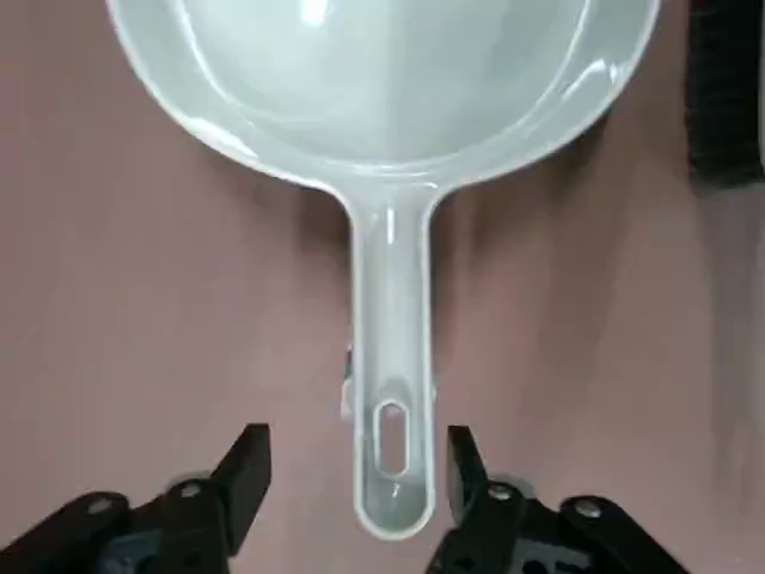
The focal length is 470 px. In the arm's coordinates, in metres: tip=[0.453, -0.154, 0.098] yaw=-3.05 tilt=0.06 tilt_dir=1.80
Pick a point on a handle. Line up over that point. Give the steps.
Handle: at (391, 359)
Spot straight below the gripper: (360, 438)
Gap right in the image ≈ 0.011 m
Gap up in the image ≈ 0.025 m
Image right, in the arm's axes = (cos(yaw), sin(yaw)) = (cos(-3.05), sin(-3.05)) = (-0.996, -0.091)
Image up, in the arm's axes = (-sin(yaw), cos(yaw)) = (0.091, -0.996)
Move = gap right × image right + gap up × image up = 0.011 × (-0.996, -0.091) + 0.025 × (0.091, -0.996) = (-0.009, -0.026) m
New position = tip + move = (0.453, -0.154) + (-0.009, -0.026) = (0.444, -0.180) m
Length of the move = √((-0.009)² + (-0.026)²) = 0.028 m
Lined up already (within 0.02 m)? 0.028 ≥ 0.02, so no
